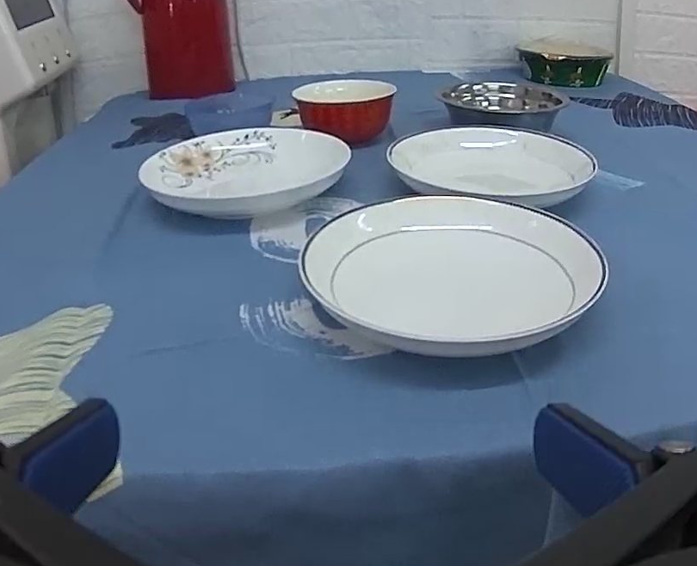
Of the surface at column 358, row 329 and the surface at column 274, row 70, is the latter farther from the camera? Answer yes or no.
Yes.
Of the surface at column 97, row 270 and the surface at column 396, row 21, is the latter farther from the camera? Answer yes or no.
Yes.
Of the surface at column 576, row 33 and the surface at column 163, row 40, is the latter farther from the camera? Answer yes or no.
No.
From the camera's point of view, is the surface at column 276, row 382 more than 50 cm away? Answer yes or no.
No.
